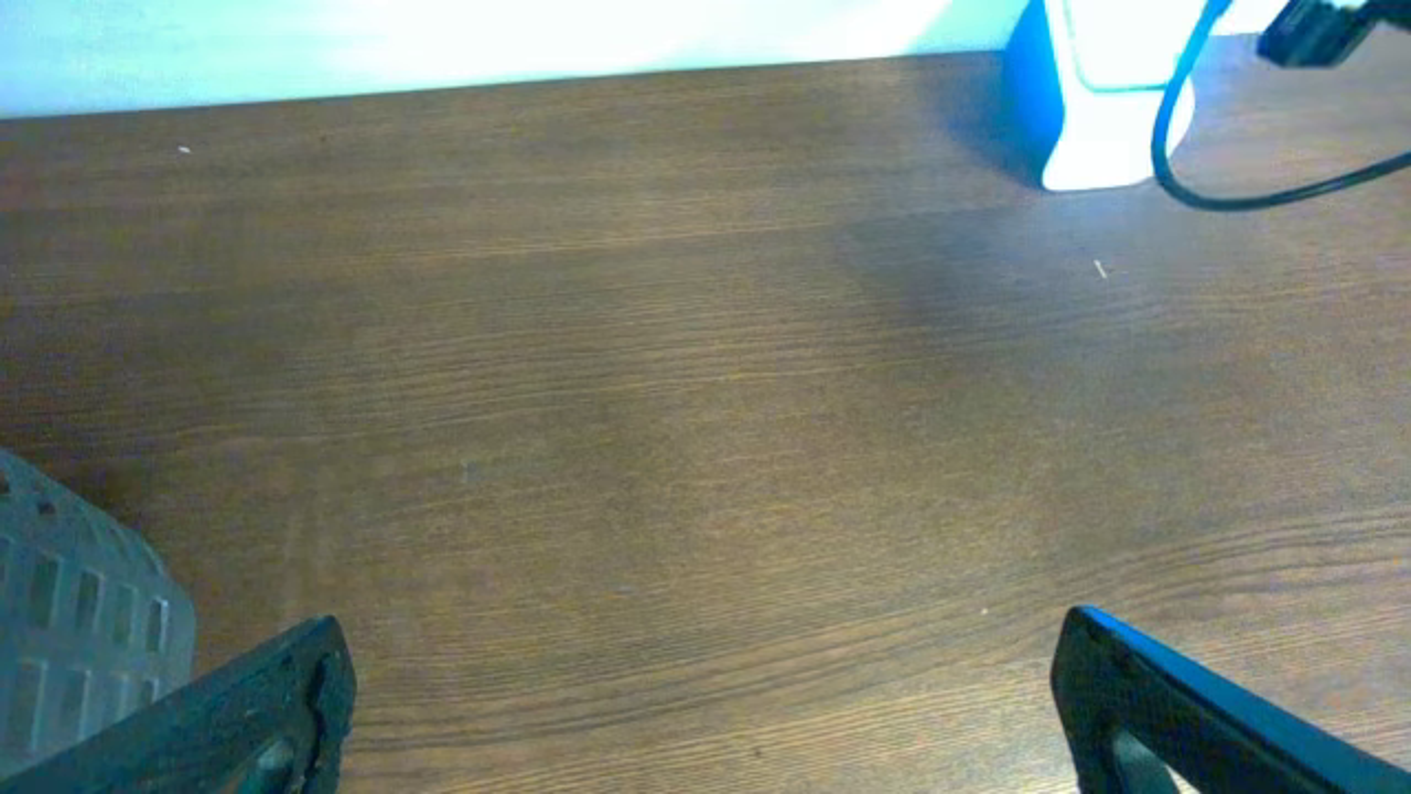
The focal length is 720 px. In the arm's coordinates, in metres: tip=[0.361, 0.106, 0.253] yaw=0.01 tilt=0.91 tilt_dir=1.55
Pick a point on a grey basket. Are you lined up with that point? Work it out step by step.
Grey basket: at (95, 607)
Going straight down, the gripper lands at: (677, 722)
Error right in the image: about -0.215 m
Error up in the image: about 0.031 m
Image right, in the arm's axes = (cos(yaw), sin(yaw)) = (cos(0.01), sin(0.01)) = (1.000, 0.010)
Image up, in the arm's axes = (-sin(yaw), cos(yaw)) = (-0.010, 1.000)
Move = error right * image right + error up * image up = -0.215 * (1.000, 0.010) + 0.031 * (-0.010, 1.000) = (-0.215, 0.029) m
New position = tip + move = (0.361, 0.106) + (-0.215, 0.029) = (0.146, 0.135) m
Distance to move = sqrt((-0.215)^2 + 0.029^2) = 0.217 m
Lined up (within 0.02 m)? 0.217 >= 0.02, so no
